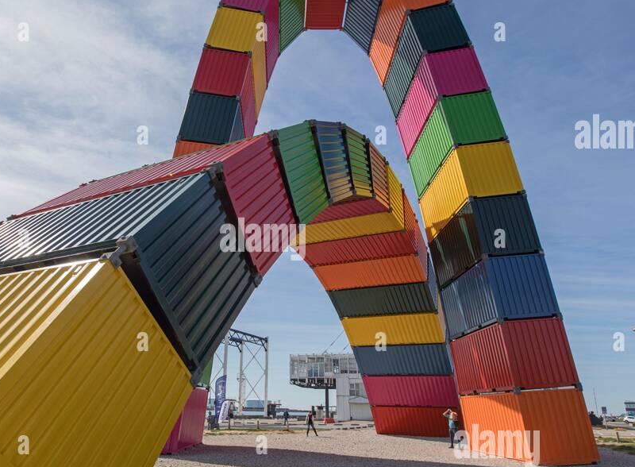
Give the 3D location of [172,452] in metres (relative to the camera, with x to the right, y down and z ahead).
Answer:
(-6.33, 9.55, 18.92)

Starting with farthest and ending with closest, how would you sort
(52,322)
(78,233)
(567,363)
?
(567,363) → (78,233) → (52,322)

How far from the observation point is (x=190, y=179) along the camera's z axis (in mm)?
11228

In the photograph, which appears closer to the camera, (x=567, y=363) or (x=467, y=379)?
(x=567, y=363)

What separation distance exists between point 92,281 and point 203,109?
63.8ft

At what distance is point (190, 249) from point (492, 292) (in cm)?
1440

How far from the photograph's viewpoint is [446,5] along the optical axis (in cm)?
2641

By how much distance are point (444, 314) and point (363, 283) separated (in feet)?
25.2

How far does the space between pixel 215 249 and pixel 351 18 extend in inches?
999

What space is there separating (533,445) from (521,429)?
0.68m

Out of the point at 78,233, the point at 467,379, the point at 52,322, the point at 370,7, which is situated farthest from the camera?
the point at 370,7

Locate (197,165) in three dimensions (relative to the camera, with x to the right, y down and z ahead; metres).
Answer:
(-3.30, -1.82, 12.53)

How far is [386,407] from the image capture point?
3105 cm

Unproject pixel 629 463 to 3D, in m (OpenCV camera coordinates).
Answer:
(12.55, 9.40, 19.72)

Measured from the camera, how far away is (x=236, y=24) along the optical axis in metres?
26.9

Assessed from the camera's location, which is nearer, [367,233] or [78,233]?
[78,233]

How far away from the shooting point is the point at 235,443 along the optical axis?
81.8ft

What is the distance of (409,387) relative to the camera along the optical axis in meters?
30.4

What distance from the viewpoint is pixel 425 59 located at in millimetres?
25204

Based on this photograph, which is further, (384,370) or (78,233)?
(384,370)

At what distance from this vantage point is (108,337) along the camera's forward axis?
23.0ft

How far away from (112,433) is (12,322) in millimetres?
2273

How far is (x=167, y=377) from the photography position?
26.4ft
